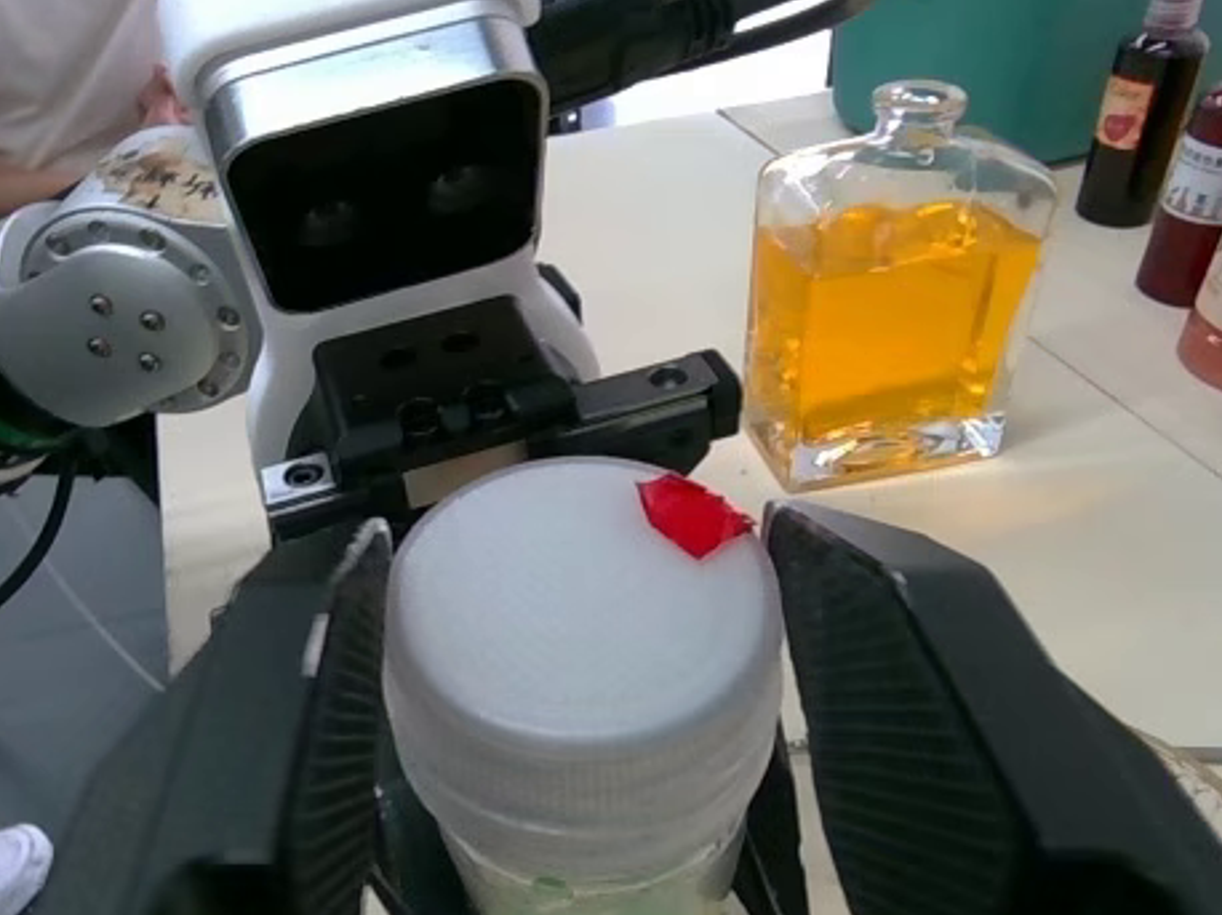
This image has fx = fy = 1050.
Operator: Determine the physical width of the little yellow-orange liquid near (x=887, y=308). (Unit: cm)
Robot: 9.0 centimetres
